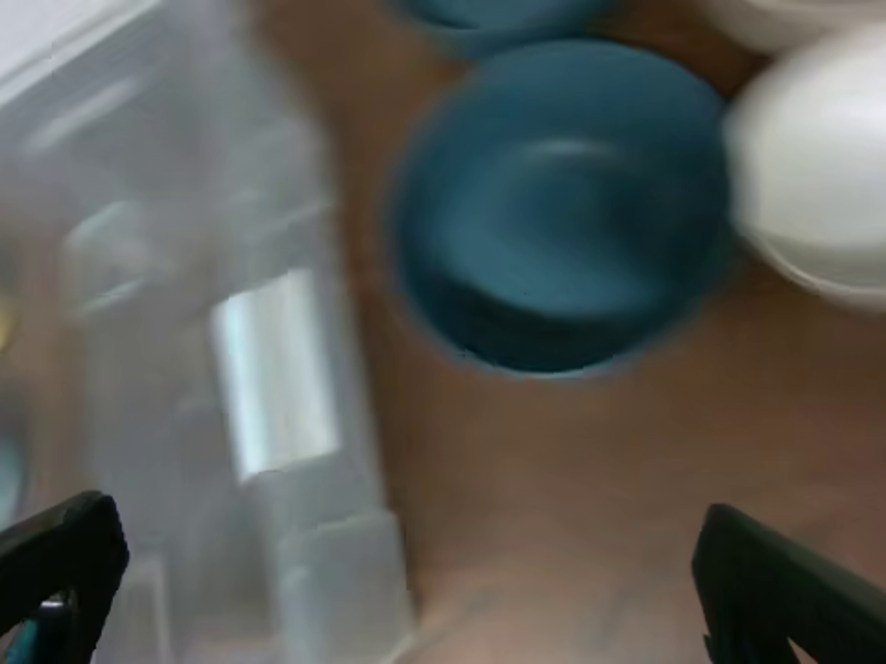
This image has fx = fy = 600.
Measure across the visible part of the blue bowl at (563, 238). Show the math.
Physical size ~ 16.4 cm
Edges: (393, 224), (727, 193)
Size in the image = sqrt((727 - 393)**2 + (224 - 193)**2) = 335 px
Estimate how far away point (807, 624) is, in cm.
7.0
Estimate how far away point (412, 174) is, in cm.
32.6
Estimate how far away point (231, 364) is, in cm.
39.6
